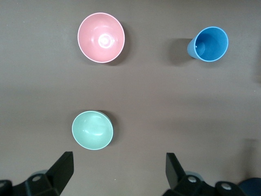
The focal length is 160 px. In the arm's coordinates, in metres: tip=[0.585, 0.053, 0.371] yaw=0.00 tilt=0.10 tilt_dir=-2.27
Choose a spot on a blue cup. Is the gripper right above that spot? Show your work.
Blue cup: pixel (210, 44)
Where the gripper would land: (134, 95)
Error right in the image ≈ 0.224 m
Error up in the image ≈ 0.154 m
Image right, in the arm's axes = (cos(yaw), sin(yaw)) = (cos(0.00), sin(0.00)) = (1.000, 0.000)
Image up, in the arm's axes = (-sin(yaw), cos(yaw)) = (0.000, 1.000)
Move = error right × image right + error up × image up = 0.224 × (1.000, 0.000) + 0.154 × (0.000, 1.000) = (0.224, 0.154) m
New position = tip + move = (0.585, 0.053) + (0.224, 0.154) = (0.809, 0.207) m
Length of the move = √(0.224² + 0.154²) = 0.272 m
Lined up (within 0.02 m)? 0.272 ≥ 0.02, so no
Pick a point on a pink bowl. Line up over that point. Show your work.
Pink bowl: pixel (101, 37)
Where the gripper would land: (134, 95)
Error right in the image ≈ -0.097 m
Error up in the image ≈ 0.183 m
Image right, in the arm's axes = (cos(yaw), sin(yaw)) = (cos(0.00), sin(0.00)) = (1.000, 0.000)
Image up, in the arm's axes = (-sin(yaw), cos(yaw)) = (0.000, 1.000)
Move = error right × image right + error up × image up = -0.097 × (1.000, 0.000) + 0.183 × (0.000, 1.000) = (-0.097, 0.183) m
New position = tip + move = (0.585, 0.053) + (-0.097, 0.183) = (0.488, 0.236) m
Length of the move = √((-0.097)² + 0.183²) = 0.207 m
Already lined up (within 0.02 m)? 0.207 ≥ 0.02, so no
